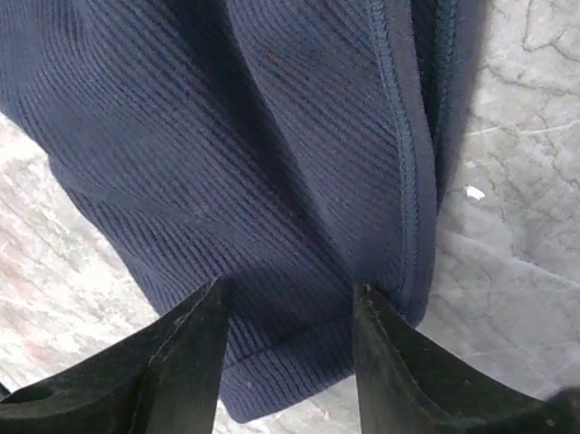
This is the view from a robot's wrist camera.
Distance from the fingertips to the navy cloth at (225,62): 6.2 cm.
